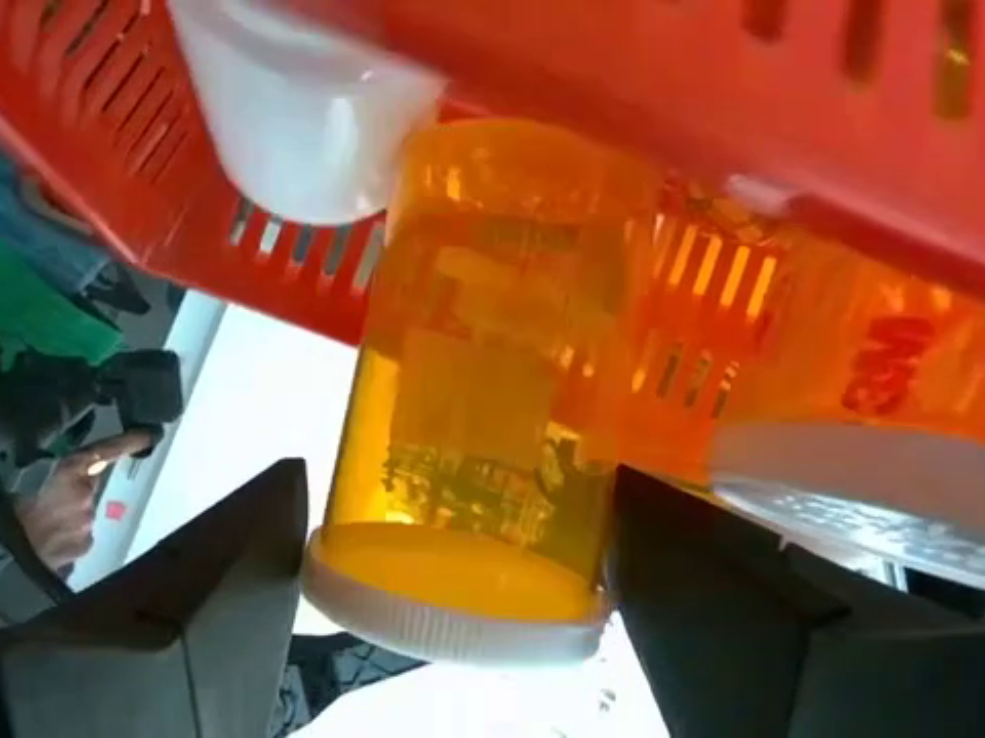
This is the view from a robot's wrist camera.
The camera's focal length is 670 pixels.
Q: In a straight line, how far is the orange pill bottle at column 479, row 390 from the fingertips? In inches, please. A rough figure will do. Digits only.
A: 1
